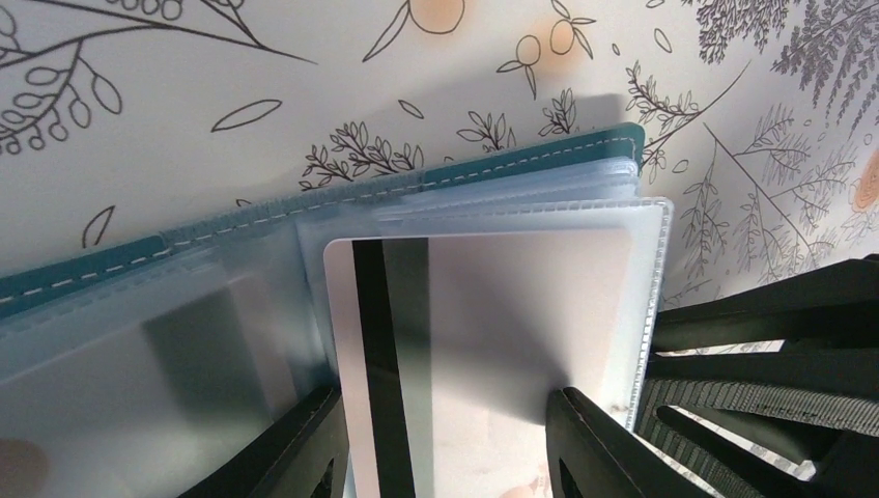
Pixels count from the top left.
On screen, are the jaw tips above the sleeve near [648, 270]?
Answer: no
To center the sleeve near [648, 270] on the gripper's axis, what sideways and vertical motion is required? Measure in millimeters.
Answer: right: 39 millimeters / up: 31 millimeters
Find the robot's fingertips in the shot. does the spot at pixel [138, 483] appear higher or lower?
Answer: lower
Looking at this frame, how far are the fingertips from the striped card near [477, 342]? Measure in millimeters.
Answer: 18 millimeters
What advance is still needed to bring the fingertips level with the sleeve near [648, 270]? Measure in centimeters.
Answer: 0.6 centimeters
